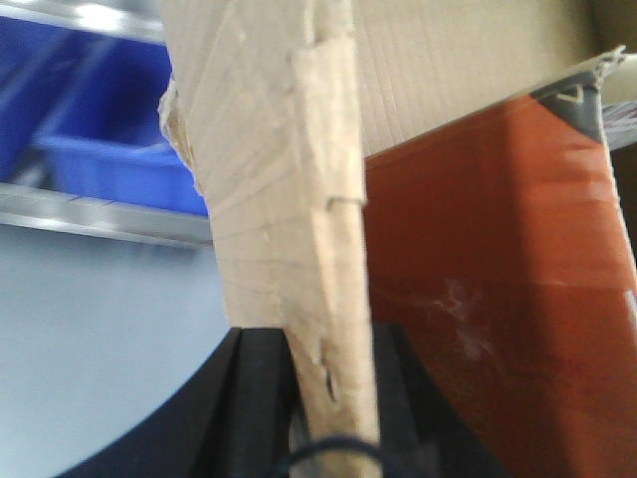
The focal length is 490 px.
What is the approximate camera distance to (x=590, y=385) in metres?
0.13

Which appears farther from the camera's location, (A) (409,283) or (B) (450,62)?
(B) (450,62)

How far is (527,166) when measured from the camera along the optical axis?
0.14 meters

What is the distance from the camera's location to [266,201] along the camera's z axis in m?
0.11

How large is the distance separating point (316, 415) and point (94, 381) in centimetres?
104.4

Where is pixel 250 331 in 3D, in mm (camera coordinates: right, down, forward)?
(-12, 24, 106)

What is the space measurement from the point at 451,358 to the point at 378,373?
0.432 feet

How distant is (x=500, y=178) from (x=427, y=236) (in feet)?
0.19

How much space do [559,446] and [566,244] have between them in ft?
0.21

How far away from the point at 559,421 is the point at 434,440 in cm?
9.9

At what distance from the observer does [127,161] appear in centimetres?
87.2

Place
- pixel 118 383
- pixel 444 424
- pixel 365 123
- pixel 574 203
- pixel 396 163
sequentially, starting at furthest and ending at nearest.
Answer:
pixel 118 383 > pixel 365 123 > pixel 396 163 > pixel 574 203 > pixel 444 424

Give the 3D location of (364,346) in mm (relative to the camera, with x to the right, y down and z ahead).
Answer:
(9, 21, 80)

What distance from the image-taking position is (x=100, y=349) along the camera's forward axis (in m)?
1.00

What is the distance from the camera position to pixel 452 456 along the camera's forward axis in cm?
6.7

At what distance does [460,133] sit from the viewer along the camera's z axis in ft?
0.54

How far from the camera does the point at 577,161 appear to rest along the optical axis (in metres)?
0.12

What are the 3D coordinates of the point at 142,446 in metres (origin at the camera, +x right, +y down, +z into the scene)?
(-0.023, 0.032, 0.069)

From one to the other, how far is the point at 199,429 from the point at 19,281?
1.14 meters

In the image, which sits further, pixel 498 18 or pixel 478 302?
pixel 498 18

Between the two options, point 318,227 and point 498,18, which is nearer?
point 318,227

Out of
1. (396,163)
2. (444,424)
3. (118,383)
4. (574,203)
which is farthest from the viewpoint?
(118,383)

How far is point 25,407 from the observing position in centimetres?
100.7
